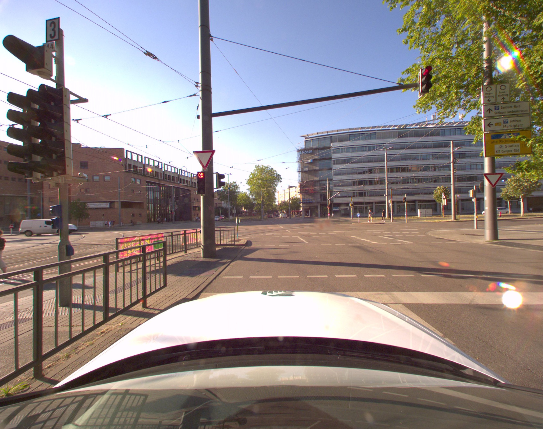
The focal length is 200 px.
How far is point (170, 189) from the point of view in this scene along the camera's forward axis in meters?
67.9

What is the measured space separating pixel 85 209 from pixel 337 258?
6155 cm

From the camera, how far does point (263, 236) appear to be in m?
14.3

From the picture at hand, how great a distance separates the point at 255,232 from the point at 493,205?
69.0 meters

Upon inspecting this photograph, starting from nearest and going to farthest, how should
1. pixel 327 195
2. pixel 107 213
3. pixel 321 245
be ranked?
1. pixel 321 245
2. pixel 107 213
3. pixel 327 195

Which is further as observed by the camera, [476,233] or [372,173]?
[372,173]

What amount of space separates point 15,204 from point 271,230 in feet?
242

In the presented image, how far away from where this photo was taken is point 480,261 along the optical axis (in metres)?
6.32

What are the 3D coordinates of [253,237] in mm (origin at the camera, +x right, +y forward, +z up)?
(-1498, 13785, -1639)

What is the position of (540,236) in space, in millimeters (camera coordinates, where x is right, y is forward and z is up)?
(13449, 10314, -1173)

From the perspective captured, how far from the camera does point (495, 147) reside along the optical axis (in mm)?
10027

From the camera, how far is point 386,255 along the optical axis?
24.3 ft

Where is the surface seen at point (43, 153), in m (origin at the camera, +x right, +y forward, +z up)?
(-3.60, 3.16, 0.92)

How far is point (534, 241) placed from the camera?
9.21 m

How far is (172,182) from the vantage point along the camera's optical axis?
7325 cm

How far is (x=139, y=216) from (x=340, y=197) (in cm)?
5920

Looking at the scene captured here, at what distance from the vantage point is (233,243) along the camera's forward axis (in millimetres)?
10461

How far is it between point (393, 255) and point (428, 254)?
1295mm

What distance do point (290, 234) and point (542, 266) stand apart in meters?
11.4

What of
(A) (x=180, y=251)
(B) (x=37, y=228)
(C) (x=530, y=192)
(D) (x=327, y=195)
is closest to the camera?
(A) (x=180, y=251)

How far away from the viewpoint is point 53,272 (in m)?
6.40

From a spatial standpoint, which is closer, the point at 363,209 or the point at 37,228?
the point at 37,228
